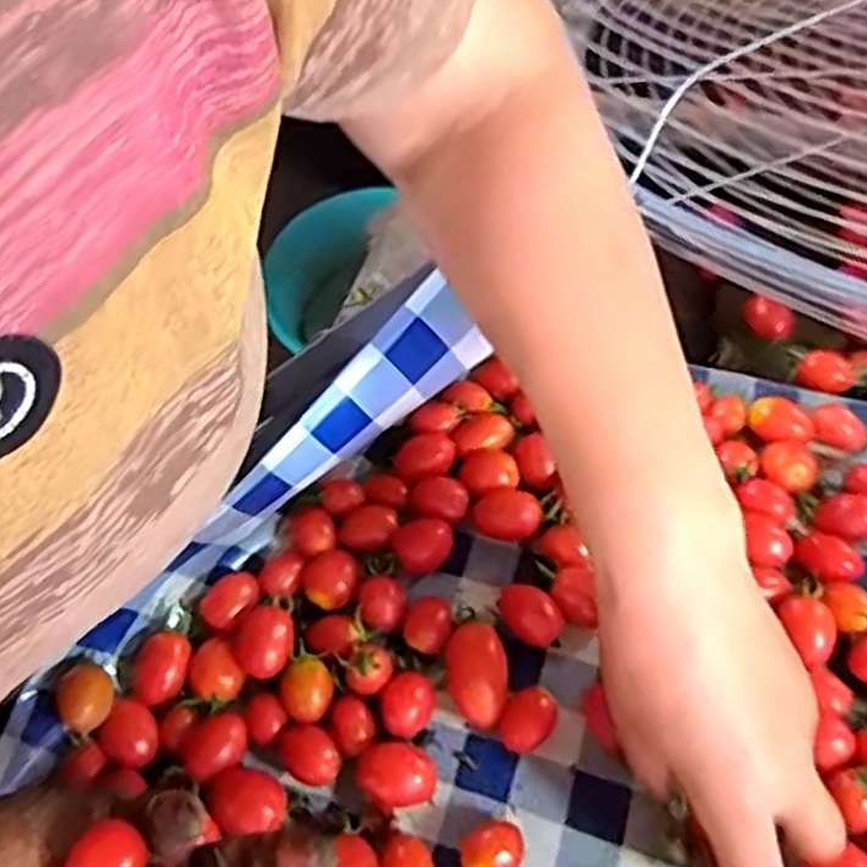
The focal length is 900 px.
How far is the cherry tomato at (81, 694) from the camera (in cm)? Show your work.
Endpoints: (84, 661), (84, 735)
True size ~ 3.3 cm
Size in the image = 735 - 661 = 74 px
Distance = focal length * true size / size in the image = 900 * 3.3 / 74 = 40.1 cm
